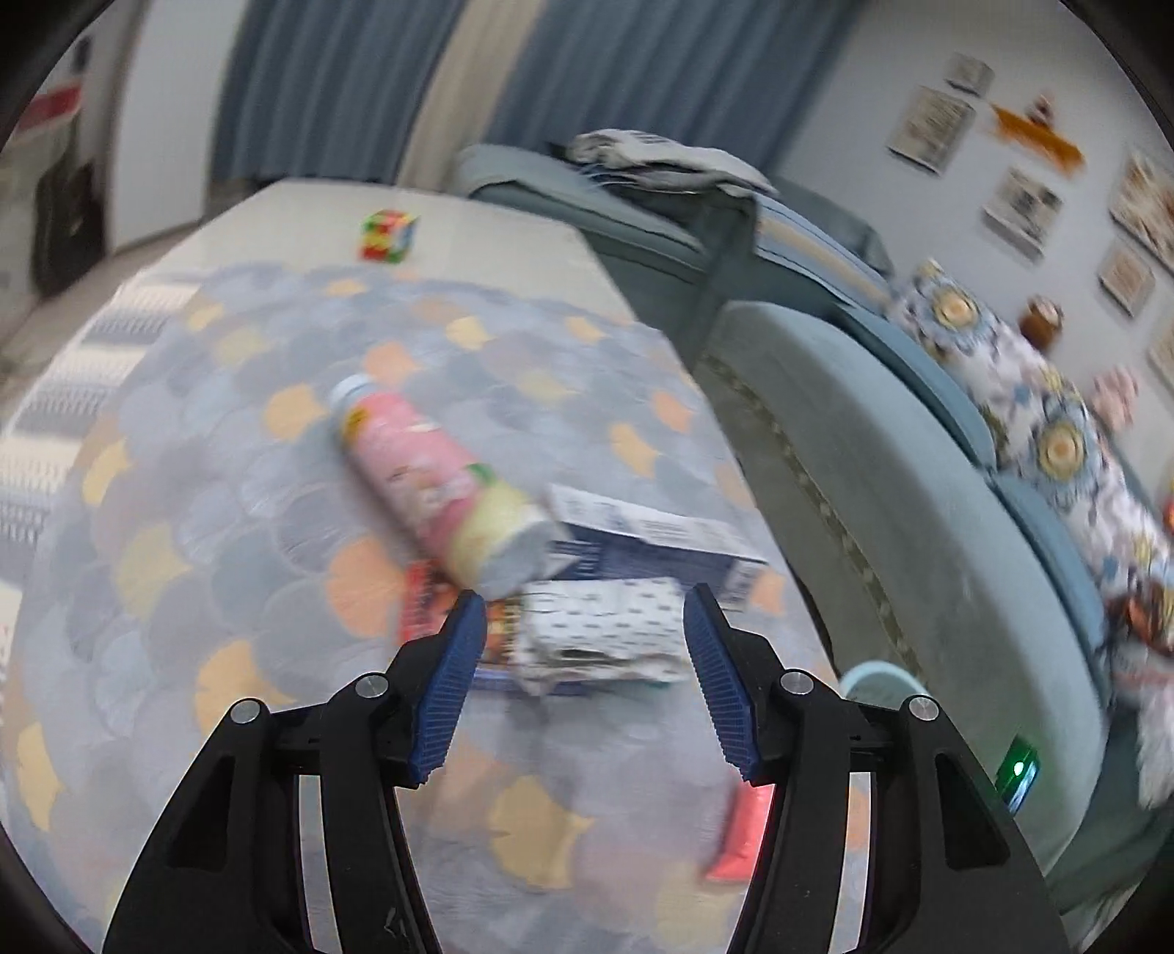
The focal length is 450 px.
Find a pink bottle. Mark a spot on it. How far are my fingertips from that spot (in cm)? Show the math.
Where the fingertips would meet: at (586, 604), depth ≈ 13.1 cm
Pink bottle: at (434, 478), depth ≈ 19.5 cm
Forward = object depth − fingertip depth = 19.5 − 13.1 = 6.4 cm
Right of the fingertips ≈ -6.8 cm
Down from the fingertips ≈ -3.8 cm
Total distance = √(forward² + right² + down²) = √(6.4² + (-6.8)² + (-3.8)²) = 10.1 cm
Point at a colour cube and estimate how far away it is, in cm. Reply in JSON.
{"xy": [387, 235], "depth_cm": 45.5}
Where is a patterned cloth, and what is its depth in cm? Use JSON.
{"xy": [221, 470], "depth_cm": 20.7}
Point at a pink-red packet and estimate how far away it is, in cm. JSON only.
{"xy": [745, 830], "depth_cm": 16.6}
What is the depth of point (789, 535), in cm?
93.2
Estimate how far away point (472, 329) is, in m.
0.405
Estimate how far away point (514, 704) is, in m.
0.198
